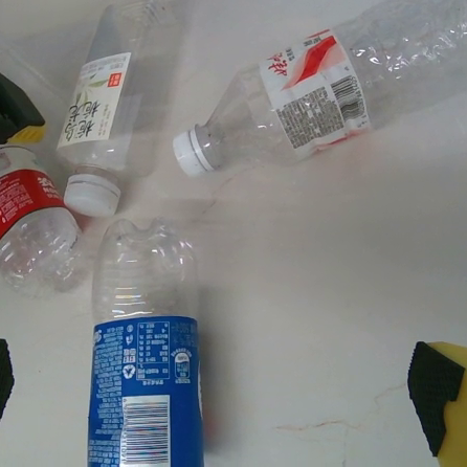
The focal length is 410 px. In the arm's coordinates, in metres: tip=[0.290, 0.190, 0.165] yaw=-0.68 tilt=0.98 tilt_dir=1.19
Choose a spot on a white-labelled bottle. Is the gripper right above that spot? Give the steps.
White-labelled bottle: pixel (104, 111)
Spot straight below the gripper: (325, 393)
Gap right in the picture ≈ -0.133 m
Gap up in the picture ≈ 0.196 m
Picture right, in the arm's axes = (cos(yaw), sin(yaw)) = (cos(-0.68), sin(-0.68)) = (0.778, -0.629)
Picture up, in the arm's axes = (-sin(yaw), cos(yaw)) = (0.629, 0.778)
Move = gap right × picture right + gap up × picture up = -0.133 × (0.778, -0.629) + 0.196 × (0.629, 0.778) = (0.020, 0.236) m
New position = tip + move = (0.290, 0.190) + (0.020, 0.236) = (0.310, 0.426) m
Length of the move = √(0.020² + 0.236²) = 0.237 m
Lined up (within 0.02 m)? 0.237 ≥ 0.02, so no
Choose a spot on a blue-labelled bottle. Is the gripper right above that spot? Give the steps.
Blue-labelled bottle: pixel (146, 384)
Spot straight below the gripper: (325, 393)
Gap right in the picture ≈ -0.081 m
Gap up in the picture ≈ 0.003 m
Picture right, in the arm's axes = (cos(yaw), sin(yaw)) = (cos(-0.68), sin(-0.68)) = (0.778, -0.629)
Picture up, in the arm's axes = (-sin(yaw), cos(yaw)) = (0.629, 0.778)
Move = gap right × picture right + gap up × picture up = -0.081 × (0.778, -0.629) + 0.003 × (0.629, 0.778) = (-0.061, 0.053) m
New position = tip + move = (0.290, 0.190) + (-0.061, 0.053) = (0.229, 0.243) m
Length of the move = √((-0.061)² + 0.053²) = 0.081 m
Lined up (within 0.02 m)? 0.081 ≥ 0.02, so no
